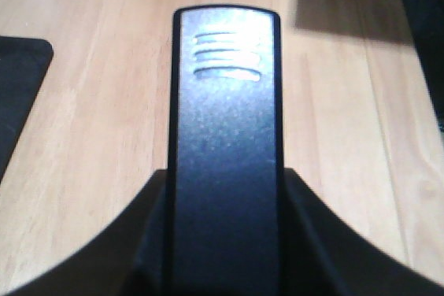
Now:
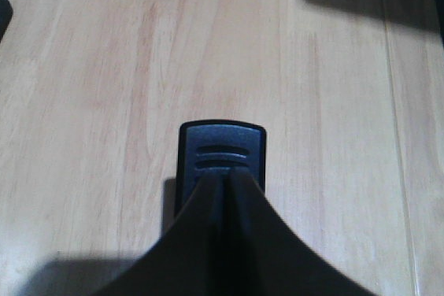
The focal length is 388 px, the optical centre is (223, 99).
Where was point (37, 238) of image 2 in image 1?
[84, 230]
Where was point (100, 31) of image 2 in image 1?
[126, 63]
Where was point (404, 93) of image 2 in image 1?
[385, 96]
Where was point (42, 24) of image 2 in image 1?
[79, 60]
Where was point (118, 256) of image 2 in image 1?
hidden
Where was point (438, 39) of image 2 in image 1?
[412, 49]
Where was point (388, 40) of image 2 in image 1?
[368, 54]
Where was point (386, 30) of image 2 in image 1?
[366, 45]
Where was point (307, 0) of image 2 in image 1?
[297, 26]
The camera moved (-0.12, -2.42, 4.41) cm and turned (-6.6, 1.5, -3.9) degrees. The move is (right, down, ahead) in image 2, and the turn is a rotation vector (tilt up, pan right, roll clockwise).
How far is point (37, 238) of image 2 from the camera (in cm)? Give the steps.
In image 1: (84, 230)
Lens distortion: small
Corrected for the turn = (84, 230) rotated by (6.6, -1.5, 3.9) degrees = (70, 173)
Disparity in y = 173 - 238 = -65 px
Pixels from centre = 173 - 99 = 74 px
Depth = (focal length * move down - pixels from centre * move ahead) / disparity = (388 * (-2.42) - 74 * 4.41) / (-65) = (-938.96 - 326.34) / (-65) = -1265.3 / (-65) = 19.5 cm
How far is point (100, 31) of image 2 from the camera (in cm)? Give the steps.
In image 1: (126, 63)
Lens distortion: small
Corrected for the turn = (126, 63) rotated by (6.6, -1.5, 3.9) degrees = (118, 10)
Disparity in y = 10 - 31 = -21 px
Pixels from centre = 10 - 99 = -89 px
Depth = (focal length * move down - pixels from centre * move ahead) / disparity = (388 * (-2.42) - (-89) * 4.41) / (-21) = (-938.96 - (-392.49)) / (-21) = -546.47 / (-21) = 26.0 cm
